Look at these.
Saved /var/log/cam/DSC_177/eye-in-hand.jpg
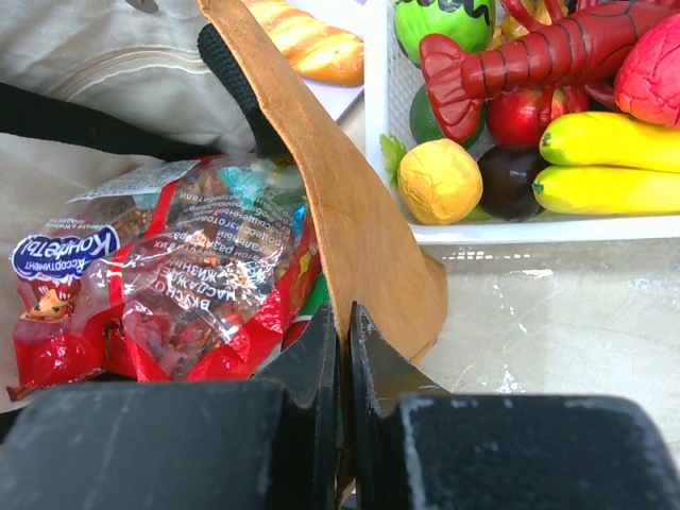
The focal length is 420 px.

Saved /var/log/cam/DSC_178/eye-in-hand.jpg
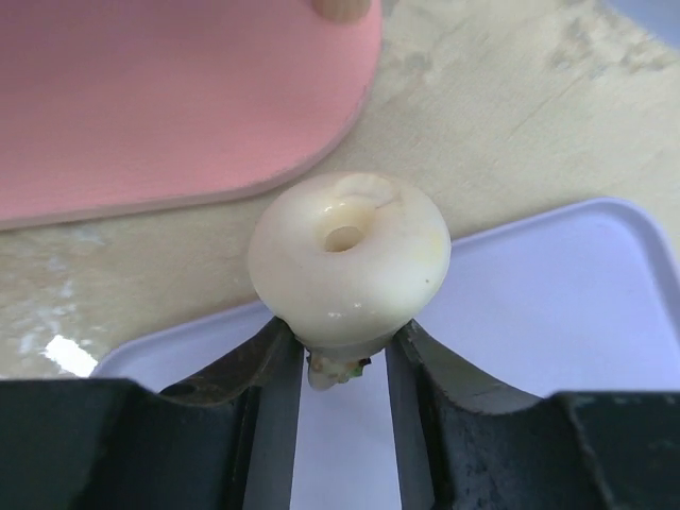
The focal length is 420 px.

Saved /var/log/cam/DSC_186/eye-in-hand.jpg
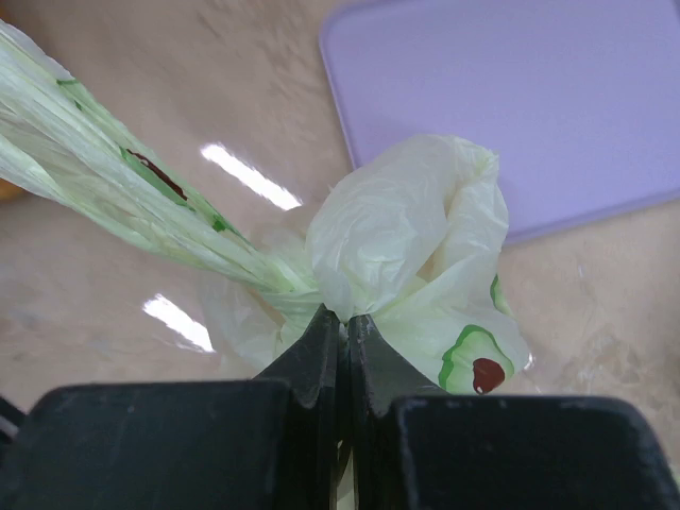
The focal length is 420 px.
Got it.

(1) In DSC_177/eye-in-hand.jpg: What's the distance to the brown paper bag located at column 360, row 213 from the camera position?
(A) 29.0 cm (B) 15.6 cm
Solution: B
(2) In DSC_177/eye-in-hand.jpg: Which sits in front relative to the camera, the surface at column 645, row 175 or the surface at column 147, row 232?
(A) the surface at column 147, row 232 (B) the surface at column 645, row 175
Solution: A
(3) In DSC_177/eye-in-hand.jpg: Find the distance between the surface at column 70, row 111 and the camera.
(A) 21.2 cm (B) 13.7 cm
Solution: A
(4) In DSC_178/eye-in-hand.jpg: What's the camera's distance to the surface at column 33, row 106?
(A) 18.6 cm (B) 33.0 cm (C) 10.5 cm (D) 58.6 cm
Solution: A
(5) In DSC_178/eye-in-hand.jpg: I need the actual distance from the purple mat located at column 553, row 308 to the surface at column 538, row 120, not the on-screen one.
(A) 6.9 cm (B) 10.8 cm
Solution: B
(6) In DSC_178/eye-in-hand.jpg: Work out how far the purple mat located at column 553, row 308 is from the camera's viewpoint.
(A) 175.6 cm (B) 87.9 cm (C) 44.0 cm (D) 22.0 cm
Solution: D
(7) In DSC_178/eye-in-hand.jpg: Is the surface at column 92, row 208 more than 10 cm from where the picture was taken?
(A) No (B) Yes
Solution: B
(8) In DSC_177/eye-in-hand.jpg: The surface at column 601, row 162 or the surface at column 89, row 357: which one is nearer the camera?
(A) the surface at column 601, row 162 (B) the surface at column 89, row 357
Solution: B
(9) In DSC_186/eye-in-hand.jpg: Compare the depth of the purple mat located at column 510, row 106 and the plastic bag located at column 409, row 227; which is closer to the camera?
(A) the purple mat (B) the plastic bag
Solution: B
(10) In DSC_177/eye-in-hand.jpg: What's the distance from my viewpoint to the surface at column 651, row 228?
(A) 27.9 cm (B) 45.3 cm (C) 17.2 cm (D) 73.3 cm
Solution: A
